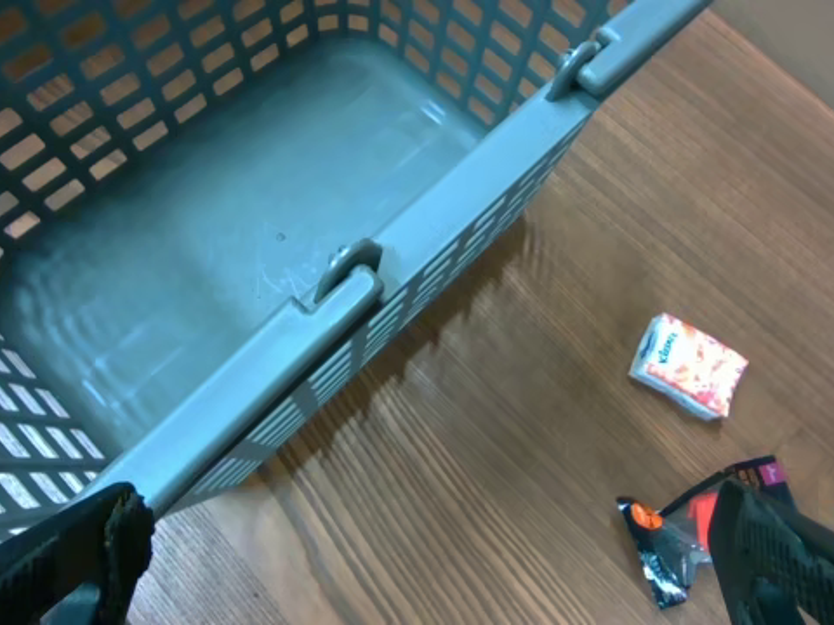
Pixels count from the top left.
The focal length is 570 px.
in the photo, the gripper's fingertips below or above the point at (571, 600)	Above
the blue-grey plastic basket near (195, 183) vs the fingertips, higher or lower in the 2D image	Higher
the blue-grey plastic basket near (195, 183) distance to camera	42.2 centimetres
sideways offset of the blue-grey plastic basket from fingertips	Left by 17.7 centimetres
